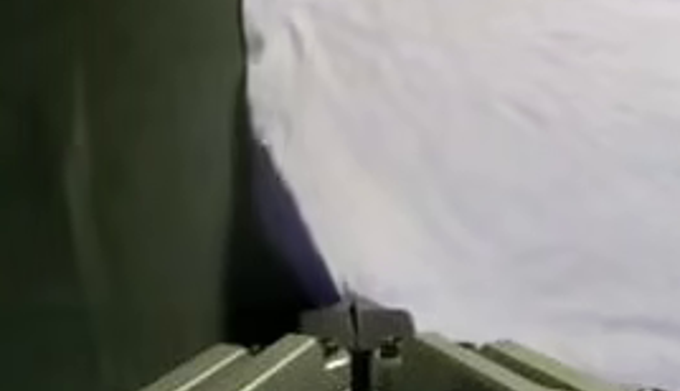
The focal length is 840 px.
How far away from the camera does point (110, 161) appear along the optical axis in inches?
12.32

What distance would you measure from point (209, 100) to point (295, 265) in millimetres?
99

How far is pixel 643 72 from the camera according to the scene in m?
0.469

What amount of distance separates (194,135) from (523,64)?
0.195 metres

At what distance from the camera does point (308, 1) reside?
436 mm

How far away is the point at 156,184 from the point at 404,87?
140 millimetres

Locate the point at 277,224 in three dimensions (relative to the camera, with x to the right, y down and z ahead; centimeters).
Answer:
(-2.3, 1.0, 30.7)

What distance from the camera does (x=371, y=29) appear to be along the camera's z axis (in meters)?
0.431

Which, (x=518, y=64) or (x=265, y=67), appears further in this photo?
(x=518, y=64)

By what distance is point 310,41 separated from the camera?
40.7 cm

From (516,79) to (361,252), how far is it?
16.8 centimetres

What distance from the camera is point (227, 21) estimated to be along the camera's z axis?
408 mm

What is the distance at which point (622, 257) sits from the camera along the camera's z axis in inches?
13.41

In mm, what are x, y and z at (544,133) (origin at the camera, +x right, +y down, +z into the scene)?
(96, -30, 396)

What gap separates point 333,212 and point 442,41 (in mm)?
160

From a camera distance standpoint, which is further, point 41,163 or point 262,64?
point 262,64

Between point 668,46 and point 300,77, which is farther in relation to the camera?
point 668,46

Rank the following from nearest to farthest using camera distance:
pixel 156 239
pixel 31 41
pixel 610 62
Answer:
pixel 156 239
pixel 31 41
pixel 610 62

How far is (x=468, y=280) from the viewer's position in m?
0.308

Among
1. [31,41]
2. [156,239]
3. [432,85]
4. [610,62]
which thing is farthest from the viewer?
[610,62]

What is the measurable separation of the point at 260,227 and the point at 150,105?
78 mm

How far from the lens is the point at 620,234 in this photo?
352 millimetres

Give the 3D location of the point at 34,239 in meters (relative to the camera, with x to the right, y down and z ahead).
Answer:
(-0.102, 0.014, 0.276)
